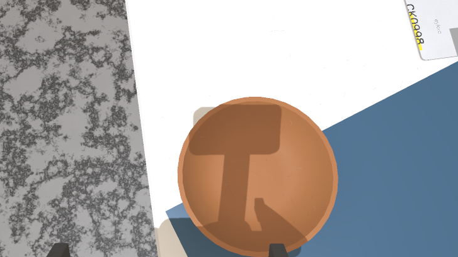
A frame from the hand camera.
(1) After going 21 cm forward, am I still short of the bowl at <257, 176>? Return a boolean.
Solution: False
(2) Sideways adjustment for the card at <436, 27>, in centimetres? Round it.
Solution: For the card at <436, 27>: 19 cm to the right.
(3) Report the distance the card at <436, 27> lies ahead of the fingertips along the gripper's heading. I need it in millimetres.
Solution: Still 169 mm.
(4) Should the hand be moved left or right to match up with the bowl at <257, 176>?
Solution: Easy: right.
